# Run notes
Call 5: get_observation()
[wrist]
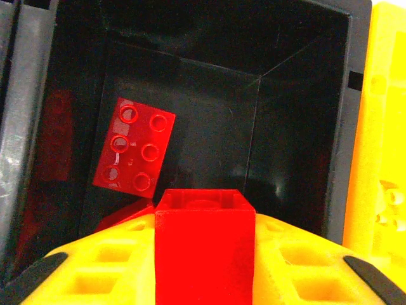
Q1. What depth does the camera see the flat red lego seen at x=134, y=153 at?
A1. about 13.1 cm

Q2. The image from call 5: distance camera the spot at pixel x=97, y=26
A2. about 11.7 cm

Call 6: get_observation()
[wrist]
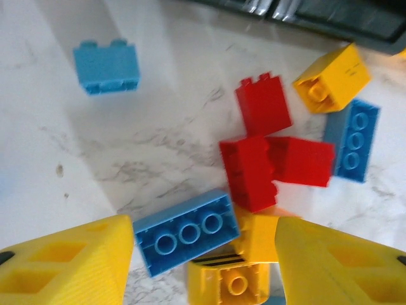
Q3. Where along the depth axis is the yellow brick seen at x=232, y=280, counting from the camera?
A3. about 16.8 cm

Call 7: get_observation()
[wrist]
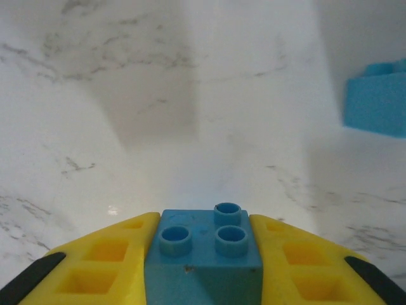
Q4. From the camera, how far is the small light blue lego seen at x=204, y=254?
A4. about 6.8 cm

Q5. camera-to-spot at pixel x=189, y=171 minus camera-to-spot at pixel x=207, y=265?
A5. about 4.1 cm

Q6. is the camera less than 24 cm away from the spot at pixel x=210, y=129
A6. yes

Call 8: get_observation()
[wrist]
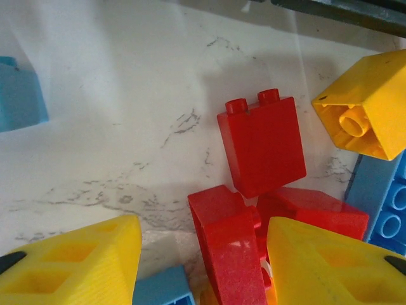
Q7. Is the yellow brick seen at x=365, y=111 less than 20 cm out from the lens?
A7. yes

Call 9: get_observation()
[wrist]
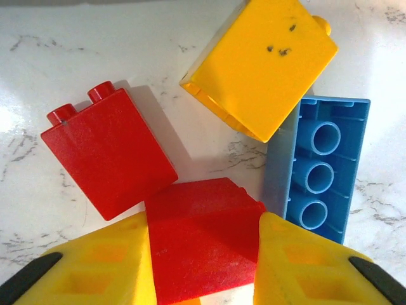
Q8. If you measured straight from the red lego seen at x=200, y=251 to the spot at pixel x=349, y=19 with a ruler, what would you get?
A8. about 11.7 cm

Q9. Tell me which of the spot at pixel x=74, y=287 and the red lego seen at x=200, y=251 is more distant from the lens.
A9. the red lego seen at x=200, y=251

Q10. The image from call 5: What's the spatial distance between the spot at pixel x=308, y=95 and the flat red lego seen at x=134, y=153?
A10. about 9.0 cm

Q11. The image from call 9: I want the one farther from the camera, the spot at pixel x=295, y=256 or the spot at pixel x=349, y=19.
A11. the spot at pixel x=349, y=19

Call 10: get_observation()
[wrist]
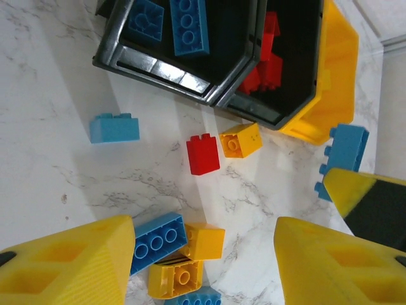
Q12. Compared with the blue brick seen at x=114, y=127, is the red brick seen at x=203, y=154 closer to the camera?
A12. no

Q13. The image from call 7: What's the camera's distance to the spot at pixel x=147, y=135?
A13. about 10.2 cm

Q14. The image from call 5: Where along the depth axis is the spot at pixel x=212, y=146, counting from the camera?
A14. about 16.2 cm

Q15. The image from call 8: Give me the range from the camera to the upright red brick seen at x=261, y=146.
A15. about 10.7 cm

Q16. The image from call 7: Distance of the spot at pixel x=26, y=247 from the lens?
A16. about 11.2 cm

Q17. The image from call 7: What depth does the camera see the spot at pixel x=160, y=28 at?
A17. about 9.3 cm

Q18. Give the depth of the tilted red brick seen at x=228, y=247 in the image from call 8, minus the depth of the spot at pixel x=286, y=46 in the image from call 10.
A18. -24.0 cm

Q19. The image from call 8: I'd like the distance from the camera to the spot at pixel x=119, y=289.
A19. about 7.4 cm

